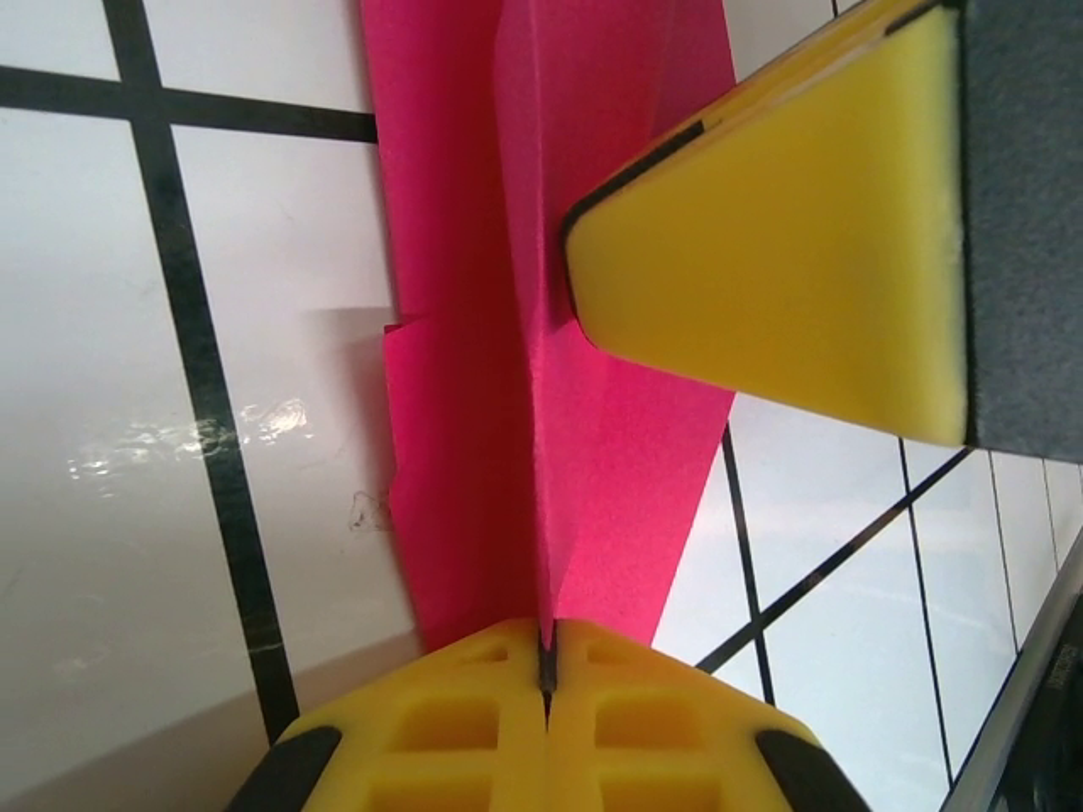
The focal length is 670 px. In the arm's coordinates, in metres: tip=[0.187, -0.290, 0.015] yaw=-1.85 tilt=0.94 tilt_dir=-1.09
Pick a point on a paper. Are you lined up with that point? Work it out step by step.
Paper: pixel (554, 460)
Where the gripper would land if it went straight down: (512, 645)
Error right in the picture: about 0.003 m
Error up in the picture: about 0.027 m
Picture right, in the arm's axes = (cos(yaw), sin(yaw)) = (cos(-1.85), sin(-1.85)) = (-0.276, -0.961)
Picture up, in the arm's axes = (-sin(yaw), cos(yaw)) = (0.961, -0.276)
Move = error right * picture right + error up * picture up = 0.003 * (-0.276, -0.961) + 0.027 * (0.961, -0.276) = (0.025, -0.010) m
New position = tip + move = (0.187, -0.290) + (0.025, -0.010) = (0.212, -0.300) m
Distance to move = sqrt(0.025^2 + (-0.010)^2) = 0.027 m
Lined up (within 0.02 m)? 0.027 >= 0.02, so no
